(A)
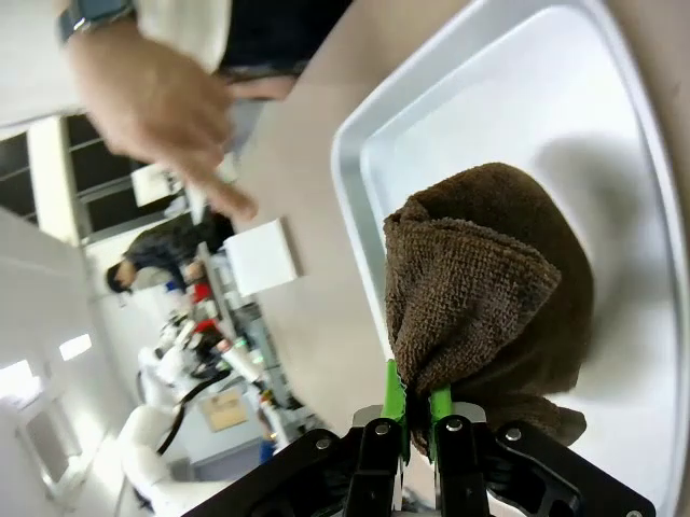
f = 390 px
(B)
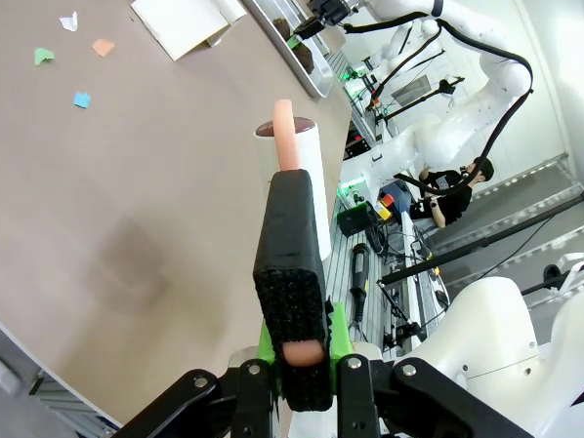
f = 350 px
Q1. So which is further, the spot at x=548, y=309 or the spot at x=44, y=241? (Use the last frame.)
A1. spot at x=548, y=309

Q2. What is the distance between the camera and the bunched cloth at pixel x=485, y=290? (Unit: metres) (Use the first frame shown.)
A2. 0.106

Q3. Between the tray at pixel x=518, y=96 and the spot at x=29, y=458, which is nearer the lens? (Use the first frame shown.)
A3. tray at pixel x=518, y=96

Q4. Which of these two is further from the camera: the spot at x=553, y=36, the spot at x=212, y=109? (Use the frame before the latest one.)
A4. spot at x=212, y=109

